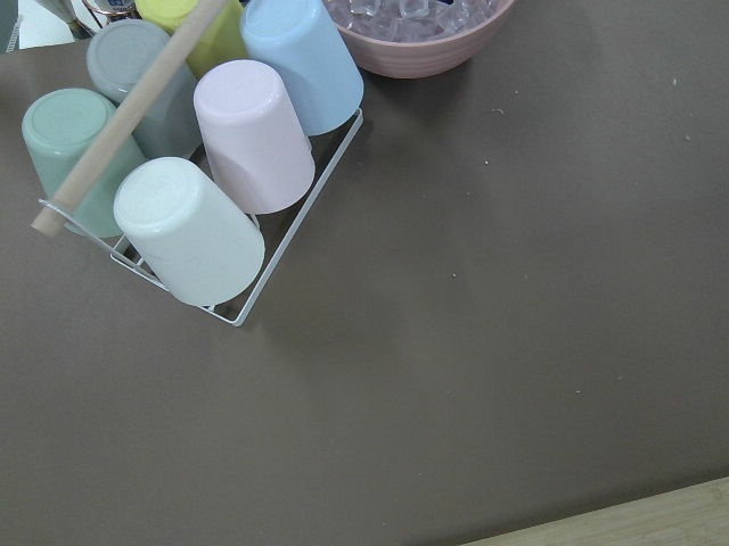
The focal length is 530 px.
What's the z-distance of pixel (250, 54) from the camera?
About 14.0in

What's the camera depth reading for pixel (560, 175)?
About 18.7in

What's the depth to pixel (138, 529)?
About 16.1in

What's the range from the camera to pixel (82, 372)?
About 17.6in

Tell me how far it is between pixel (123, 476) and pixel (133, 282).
About 6.4in

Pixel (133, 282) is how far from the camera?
About 18.4in

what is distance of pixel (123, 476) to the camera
About 16.6in

